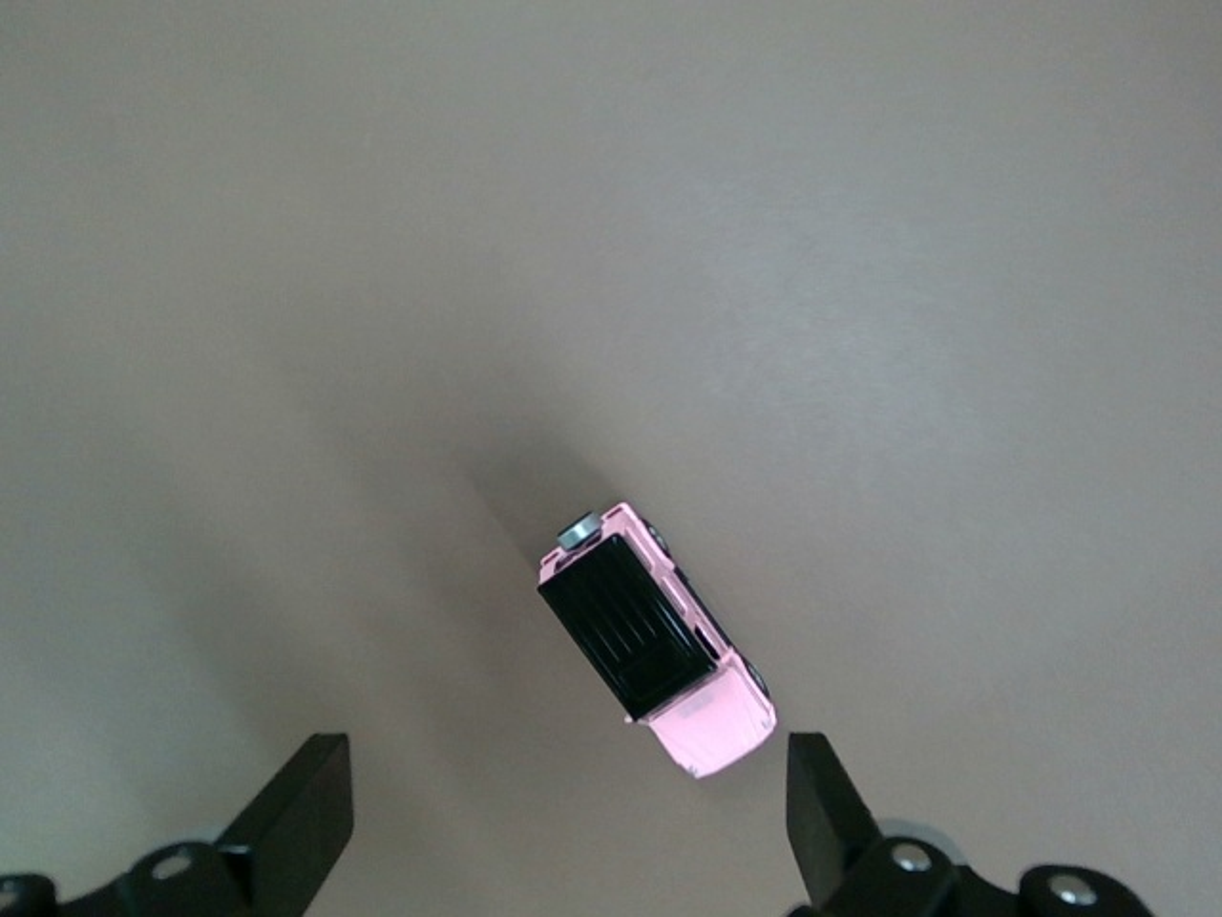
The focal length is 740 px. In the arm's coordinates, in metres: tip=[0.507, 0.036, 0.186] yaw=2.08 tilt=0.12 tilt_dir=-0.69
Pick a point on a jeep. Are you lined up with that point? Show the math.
Jeep: at (653, 640)
Spot straight below the gripper: (628, 575)
Offset right in the picture: about 0.010 m
Offset up in the picture: about -0.027 m
Picture right, in the arm's axes = (cos(yaw), sin(yaw)) = (cos(2.08), sin(2.08)) = (-0.487, 0.873)
Picture up, in the arm's axes = (-sin(yaw), cos(yaw)) = (-0.873, -0.487)
Move = offset right * picture right + offset up * picture up = 0.010 * (-0.487, 0.873) + (-0.027) * (-0.873, -0.487) = (0.019, 0.022) m
New position = tip + move = (0.507, 0.036) + (0.019, 0.022) = (0.526, 0.058) m
Length of the move = sqrt(0.019^2 + 0.022^2) = 0.029 m
Lined up (within 0.02 m)? 0.029 >= 0.02, so no
